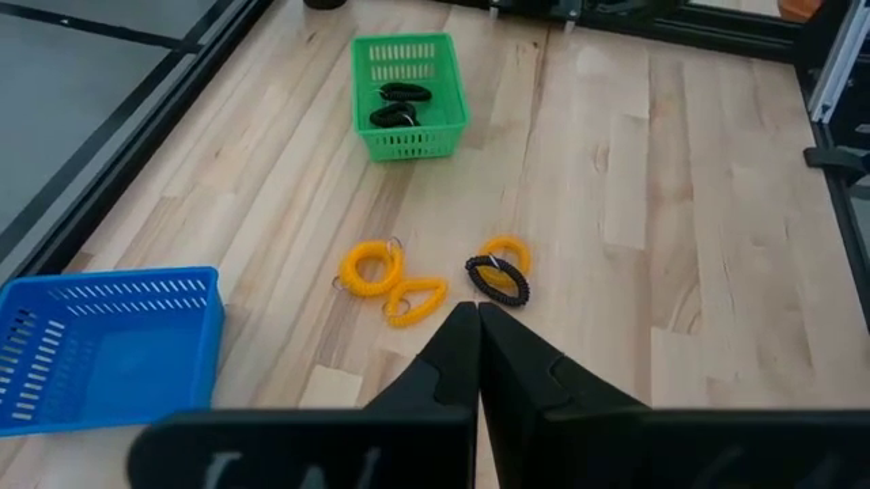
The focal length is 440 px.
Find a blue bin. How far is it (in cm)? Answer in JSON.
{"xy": [110, 340], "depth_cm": 36.7}
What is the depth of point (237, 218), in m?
0.433
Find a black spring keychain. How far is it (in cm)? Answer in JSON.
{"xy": [476, 262], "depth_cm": 40.0}
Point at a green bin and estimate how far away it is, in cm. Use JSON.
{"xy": [412, 59], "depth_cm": 52.1}
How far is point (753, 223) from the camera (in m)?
0.456
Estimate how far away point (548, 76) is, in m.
0.564
